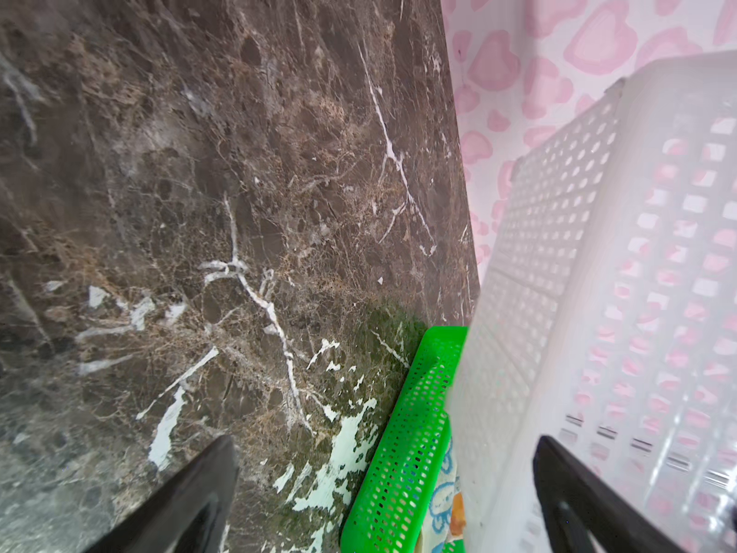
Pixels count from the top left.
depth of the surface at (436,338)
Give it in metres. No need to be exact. 0.47 m from the camera.
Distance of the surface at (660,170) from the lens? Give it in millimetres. The camera is 138 mm from the surface at (660,170).
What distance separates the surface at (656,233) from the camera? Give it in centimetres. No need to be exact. It's about 14 cm away.
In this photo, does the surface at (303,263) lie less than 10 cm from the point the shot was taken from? no
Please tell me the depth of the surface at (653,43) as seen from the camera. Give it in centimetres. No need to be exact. 35 cm or so.
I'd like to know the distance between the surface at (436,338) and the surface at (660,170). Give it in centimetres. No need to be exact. That's roughly 36 cm.
